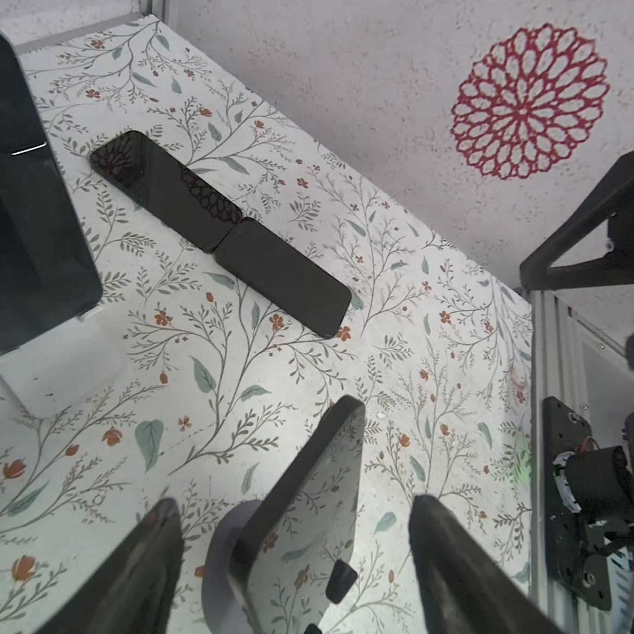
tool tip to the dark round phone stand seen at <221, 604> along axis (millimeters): 68
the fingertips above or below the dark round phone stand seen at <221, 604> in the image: above
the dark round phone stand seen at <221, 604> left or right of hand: left
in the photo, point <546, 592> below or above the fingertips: below
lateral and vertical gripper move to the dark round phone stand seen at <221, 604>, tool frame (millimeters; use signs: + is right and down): (-51, 177)
